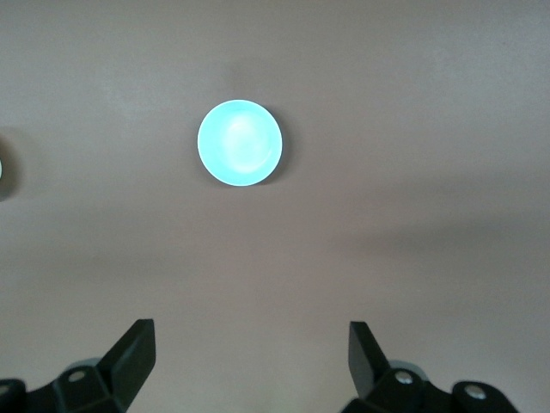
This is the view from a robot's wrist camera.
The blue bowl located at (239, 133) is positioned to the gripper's left.
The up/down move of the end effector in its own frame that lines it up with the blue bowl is 13.1 centimeters up.
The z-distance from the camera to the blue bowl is 50.5 centimeters.
